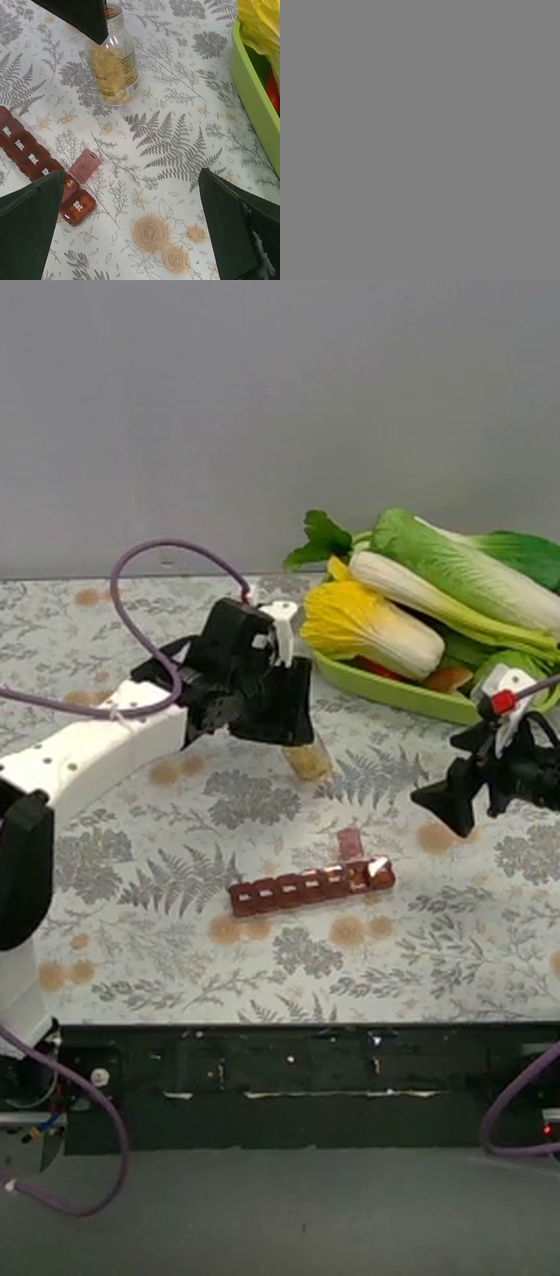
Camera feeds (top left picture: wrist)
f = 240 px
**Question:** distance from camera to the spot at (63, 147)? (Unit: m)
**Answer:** Somewhere near 0.337 m.

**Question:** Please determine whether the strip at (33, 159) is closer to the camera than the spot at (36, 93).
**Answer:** yes

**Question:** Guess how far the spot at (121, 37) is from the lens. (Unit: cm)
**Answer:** The spot at (121, 37) sits about 22.8 cm away.

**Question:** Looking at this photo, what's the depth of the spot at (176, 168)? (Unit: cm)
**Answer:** Roughly 32.7 cm from the viewpoint.

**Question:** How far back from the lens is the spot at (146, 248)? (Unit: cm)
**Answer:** Maybe 28.8 cm.

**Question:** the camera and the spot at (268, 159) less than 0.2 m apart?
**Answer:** no

